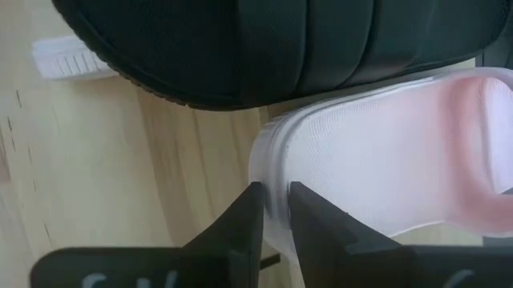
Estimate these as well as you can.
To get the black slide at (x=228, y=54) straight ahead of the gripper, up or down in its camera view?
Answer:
up
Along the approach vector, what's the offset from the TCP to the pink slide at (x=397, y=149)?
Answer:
approx. 5 centimetres
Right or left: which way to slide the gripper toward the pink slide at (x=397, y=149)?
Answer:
right
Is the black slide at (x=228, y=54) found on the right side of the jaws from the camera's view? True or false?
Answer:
false
